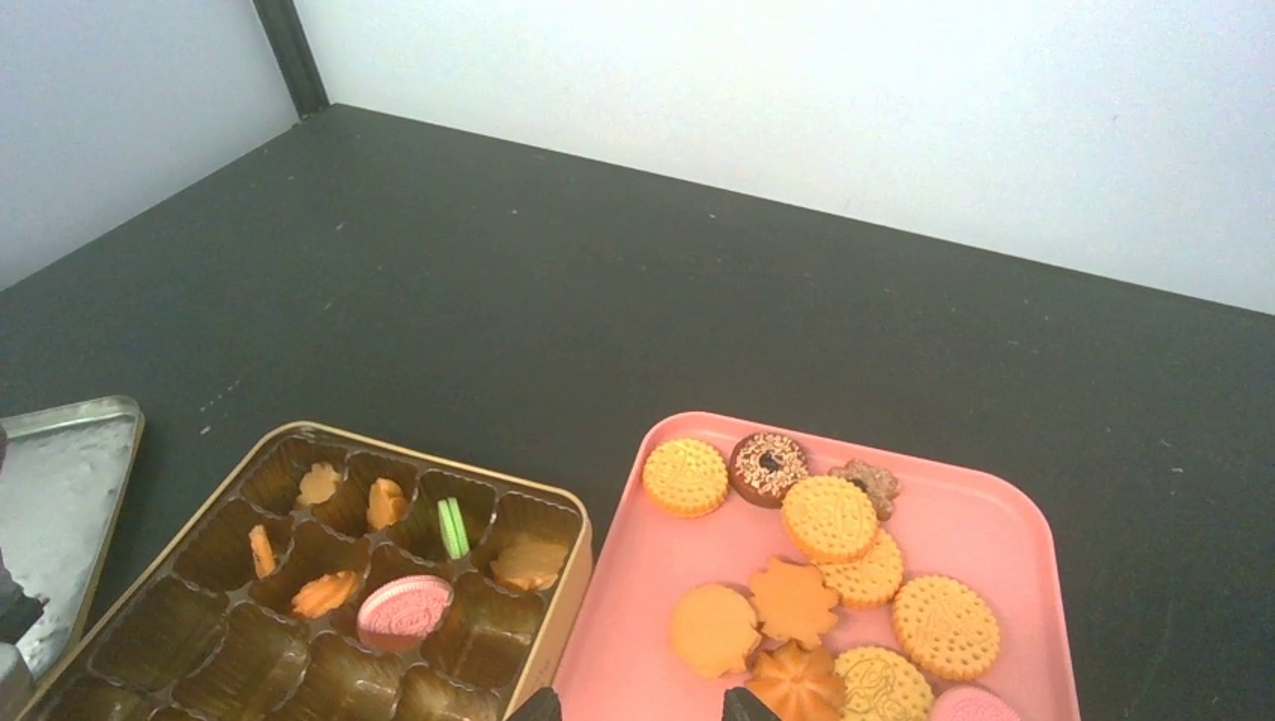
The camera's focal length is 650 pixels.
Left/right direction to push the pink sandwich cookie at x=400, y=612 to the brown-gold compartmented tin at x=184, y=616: left.
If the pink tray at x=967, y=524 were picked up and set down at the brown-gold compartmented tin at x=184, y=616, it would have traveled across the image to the left.
